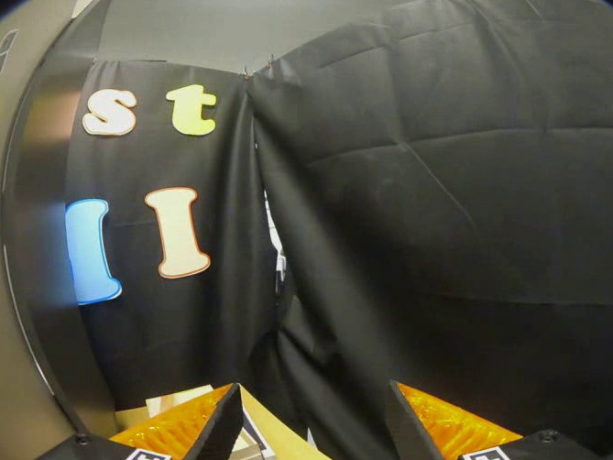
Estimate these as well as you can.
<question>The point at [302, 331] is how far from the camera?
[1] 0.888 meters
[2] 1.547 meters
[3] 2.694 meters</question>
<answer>1</answer>
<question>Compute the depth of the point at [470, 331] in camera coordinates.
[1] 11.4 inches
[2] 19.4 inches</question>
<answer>2</answer>
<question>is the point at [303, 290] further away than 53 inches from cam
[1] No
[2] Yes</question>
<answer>1</answer>
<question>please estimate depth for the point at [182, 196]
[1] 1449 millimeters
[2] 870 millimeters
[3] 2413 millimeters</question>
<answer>2</answer>
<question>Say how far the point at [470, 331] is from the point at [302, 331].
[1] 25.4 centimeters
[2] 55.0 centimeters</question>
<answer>2</answer>
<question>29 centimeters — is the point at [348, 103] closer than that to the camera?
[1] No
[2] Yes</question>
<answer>1</answer>
